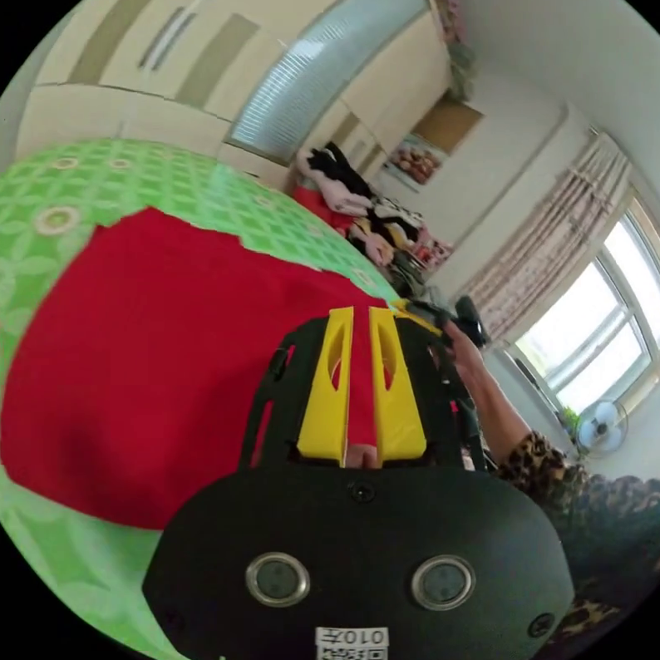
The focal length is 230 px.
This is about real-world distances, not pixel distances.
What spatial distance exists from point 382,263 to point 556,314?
6.687 ft

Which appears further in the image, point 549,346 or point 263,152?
point 549,346

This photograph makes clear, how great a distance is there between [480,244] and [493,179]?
69.5cm

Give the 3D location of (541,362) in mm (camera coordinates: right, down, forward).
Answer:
(2360, 422, 1936)

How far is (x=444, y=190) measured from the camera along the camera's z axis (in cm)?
185.1

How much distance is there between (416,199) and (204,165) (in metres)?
2.06

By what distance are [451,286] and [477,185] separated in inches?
41.27

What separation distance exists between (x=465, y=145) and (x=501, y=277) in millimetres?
1394

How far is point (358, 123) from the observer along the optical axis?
1.24 meters

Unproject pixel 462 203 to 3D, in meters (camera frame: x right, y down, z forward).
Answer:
(1.257, -1.210, 1.794)

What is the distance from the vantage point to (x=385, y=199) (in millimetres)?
1746

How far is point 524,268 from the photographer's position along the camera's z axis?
1458 mm

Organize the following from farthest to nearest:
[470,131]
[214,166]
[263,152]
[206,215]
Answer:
[470,131]
[263,152]
[214,166]
[206,215]

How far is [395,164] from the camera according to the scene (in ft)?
6.47

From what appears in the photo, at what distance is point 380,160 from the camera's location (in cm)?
177.4

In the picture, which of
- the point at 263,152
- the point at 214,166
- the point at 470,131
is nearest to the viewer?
the point at 214,166

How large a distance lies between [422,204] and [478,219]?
57.8cm

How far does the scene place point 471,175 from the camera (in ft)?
5.48

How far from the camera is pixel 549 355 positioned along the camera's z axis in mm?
1874

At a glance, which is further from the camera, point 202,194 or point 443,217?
point 443,217

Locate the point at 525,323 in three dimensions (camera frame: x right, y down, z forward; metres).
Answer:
(1.854, -0.028, 1.729)

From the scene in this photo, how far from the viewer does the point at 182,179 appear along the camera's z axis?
441 mm

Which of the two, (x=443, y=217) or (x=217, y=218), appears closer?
(x=217, y=218)
